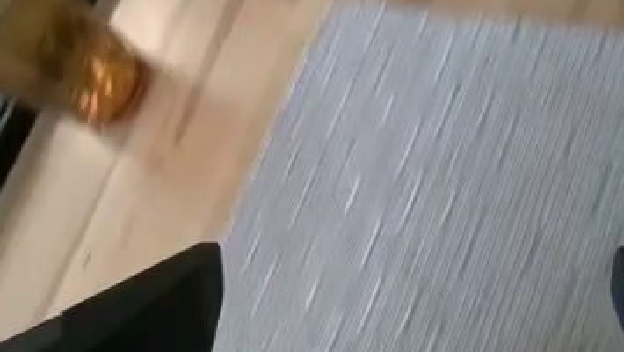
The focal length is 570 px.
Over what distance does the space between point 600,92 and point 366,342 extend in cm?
17.7

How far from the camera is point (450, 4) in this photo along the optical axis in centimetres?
33.6

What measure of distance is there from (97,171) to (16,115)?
9.2 centimetres

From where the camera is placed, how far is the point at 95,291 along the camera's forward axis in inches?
15.04

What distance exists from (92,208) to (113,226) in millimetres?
25

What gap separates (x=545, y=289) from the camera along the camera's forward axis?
10.28 inches

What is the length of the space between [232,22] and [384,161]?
0.164 metres

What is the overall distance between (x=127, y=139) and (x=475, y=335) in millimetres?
273

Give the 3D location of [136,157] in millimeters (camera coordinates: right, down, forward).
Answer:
(-119, -13, 405)

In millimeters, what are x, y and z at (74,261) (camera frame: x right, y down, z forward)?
(-156, 57, 398)

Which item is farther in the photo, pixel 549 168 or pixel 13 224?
pixel 13 224

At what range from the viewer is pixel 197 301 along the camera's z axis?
96 millimetres

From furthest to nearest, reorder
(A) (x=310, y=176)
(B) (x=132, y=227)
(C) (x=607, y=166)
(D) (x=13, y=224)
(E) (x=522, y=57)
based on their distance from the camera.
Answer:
(D) (x=13, y=224)
(B) (x=132, y=227)
(A) (x=310, y=176)
(E) (x=522, y=57)
(C) (x=607, y=166)

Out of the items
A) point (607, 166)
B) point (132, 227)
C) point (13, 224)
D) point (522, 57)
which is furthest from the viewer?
point (13, 224)

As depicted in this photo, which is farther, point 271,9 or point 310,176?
point 271,9

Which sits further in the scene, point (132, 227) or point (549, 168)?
point (132, 227)

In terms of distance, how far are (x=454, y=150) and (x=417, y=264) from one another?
65 mm

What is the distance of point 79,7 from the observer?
374 mm

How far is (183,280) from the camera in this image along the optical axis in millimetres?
91

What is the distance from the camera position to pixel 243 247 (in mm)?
343

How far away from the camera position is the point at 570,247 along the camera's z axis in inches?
10.31

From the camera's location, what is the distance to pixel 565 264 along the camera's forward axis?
0.260 m

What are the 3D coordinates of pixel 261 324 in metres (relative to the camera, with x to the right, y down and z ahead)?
(-0.027, 0.083, 0.322)
